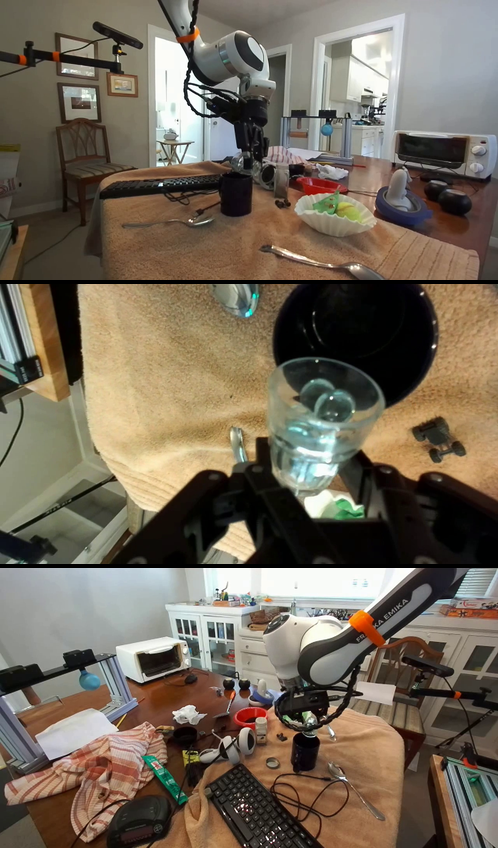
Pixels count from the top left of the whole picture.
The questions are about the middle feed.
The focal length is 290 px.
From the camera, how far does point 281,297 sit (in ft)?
0.775

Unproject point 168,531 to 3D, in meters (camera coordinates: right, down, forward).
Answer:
(-0.025, 0.033, 0.088)

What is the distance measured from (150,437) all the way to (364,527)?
35.1 cm

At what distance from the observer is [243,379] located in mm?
291

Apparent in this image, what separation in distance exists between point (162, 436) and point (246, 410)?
0.133 m

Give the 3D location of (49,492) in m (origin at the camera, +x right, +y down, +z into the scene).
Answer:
(-1.651, 0.551, 2.337)

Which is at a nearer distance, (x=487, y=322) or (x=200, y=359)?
(x=487, y=322)

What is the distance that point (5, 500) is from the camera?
2.030 metres

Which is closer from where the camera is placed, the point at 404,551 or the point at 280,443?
the point at 404,551

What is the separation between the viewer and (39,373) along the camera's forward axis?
1.521 ft

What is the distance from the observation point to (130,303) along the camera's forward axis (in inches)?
11.48

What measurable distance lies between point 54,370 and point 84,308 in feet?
0.672

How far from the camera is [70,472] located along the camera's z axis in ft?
8.107

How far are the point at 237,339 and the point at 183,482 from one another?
0.815ft

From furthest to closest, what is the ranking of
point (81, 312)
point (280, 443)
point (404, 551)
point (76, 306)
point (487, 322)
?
point (76, 306)
point (81, 312)
point (487, 322)
point (280, 443)
point (404, 551)

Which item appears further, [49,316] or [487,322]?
[49,316]

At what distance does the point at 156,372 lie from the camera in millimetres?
330

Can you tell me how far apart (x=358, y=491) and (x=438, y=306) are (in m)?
0.155

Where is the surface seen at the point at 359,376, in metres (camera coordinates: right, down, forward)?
(0.057, -0.026, 0.151)

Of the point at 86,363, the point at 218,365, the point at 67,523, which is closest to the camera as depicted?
the point at 218,365

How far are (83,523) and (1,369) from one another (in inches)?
96.84

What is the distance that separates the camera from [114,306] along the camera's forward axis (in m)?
0.301

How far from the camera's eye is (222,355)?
0.946ft
